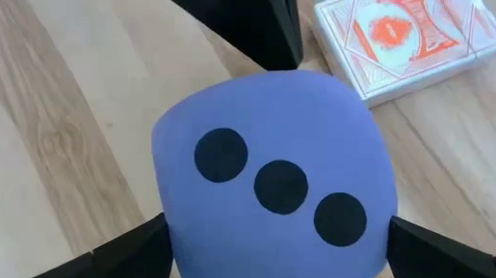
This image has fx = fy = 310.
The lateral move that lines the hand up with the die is 3 millimeters to the left.
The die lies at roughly 97 millimeters from the camera.
